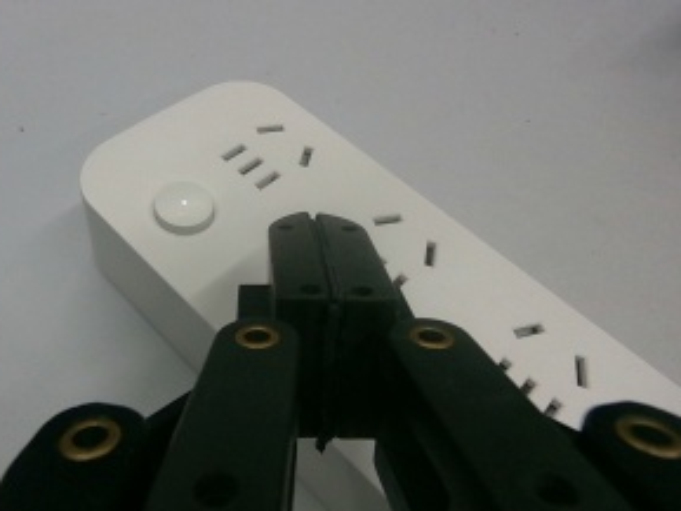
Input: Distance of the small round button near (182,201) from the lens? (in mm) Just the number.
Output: 125
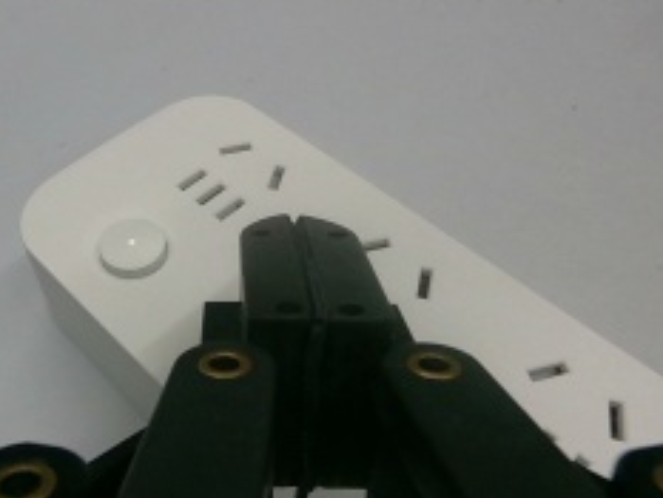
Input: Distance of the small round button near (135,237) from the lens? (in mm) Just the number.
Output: 134
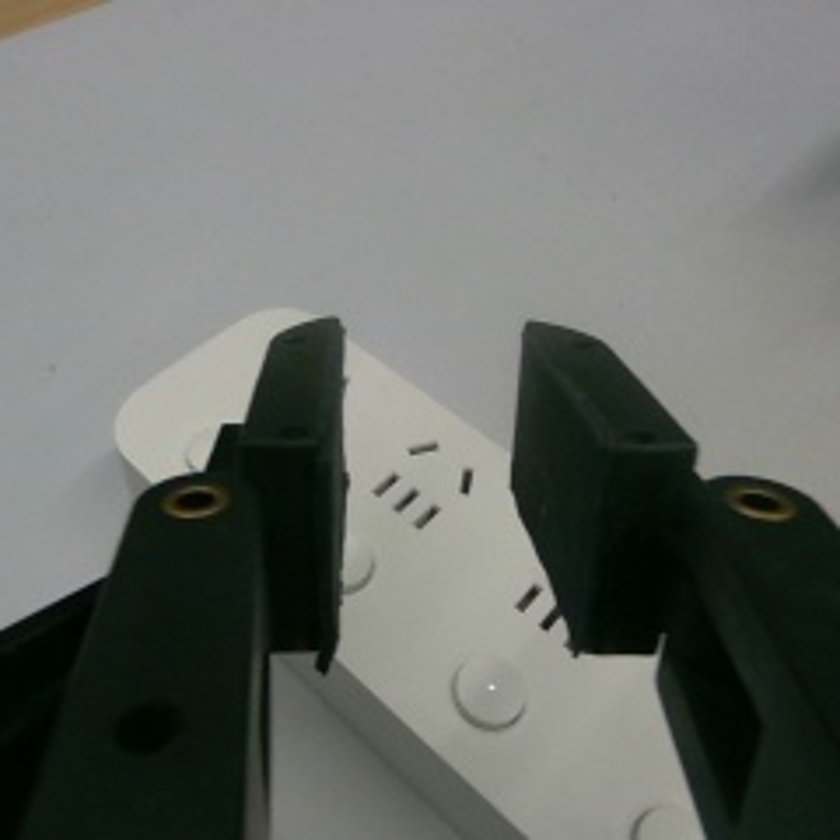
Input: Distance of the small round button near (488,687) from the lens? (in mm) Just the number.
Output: 154
